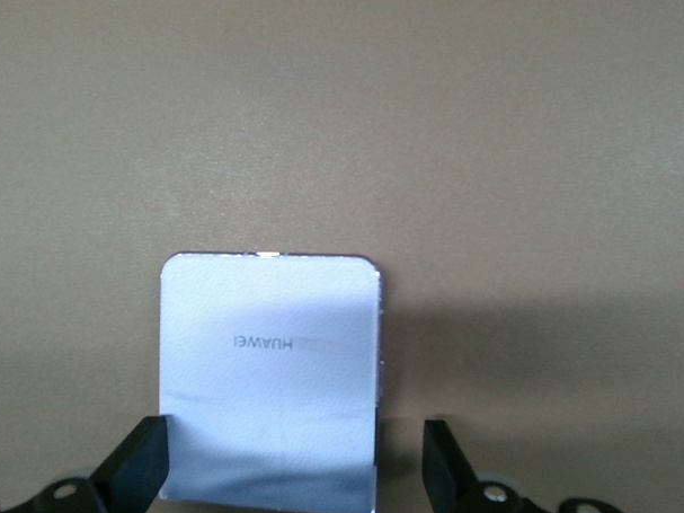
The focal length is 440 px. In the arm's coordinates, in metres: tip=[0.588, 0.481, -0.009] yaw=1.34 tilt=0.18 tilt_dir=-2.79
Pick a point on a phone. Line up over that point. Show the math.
Phone: at (269, 371)
Where the gripper would land: (299, 431)
Error right in the picture ≈ -0.005 m
Error up in the picture ≈ 0.027 m
Picture right, in the arm's axes = (cos(yaw), sin(yaw)) = (cos(1.34), sin(1.34)) = (0.229, 0.973)
Picture up, in the arm's axes = (-sin(yaw), cos(yaw)) = (-0.973, 0.229)
Move = error right * picture right + error up * picture up = -0.005 * (0.229, 0.973) + 0.027 * (-0.973, 0.229) = (-0.027, 0.001) m
Target = tip + move = (0.588, 0.481) + (-0.027, 0.001) = (0.561, 0.482) m
Distance to move = sqrt((-0.027)^2 + 0.001^2) = 0.027 m
Lined up before moving (within 0.02 m)? 0.027 >= 0.02, so no
